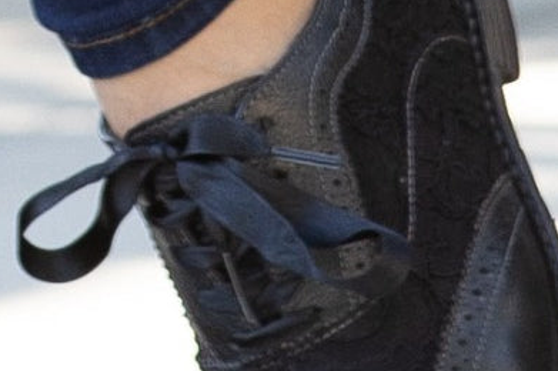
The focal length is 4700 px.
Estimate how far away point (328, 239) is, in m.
1.367
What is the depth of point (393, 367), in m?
1.385
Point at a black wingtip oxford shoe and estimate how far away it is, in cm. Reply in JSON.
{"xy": [368, 293], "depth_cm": 137.8}
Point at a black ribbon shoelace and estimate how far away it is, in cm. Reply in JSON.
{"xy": [219, 221], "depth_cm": 136.0}
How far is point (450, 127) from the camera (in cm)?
141.2
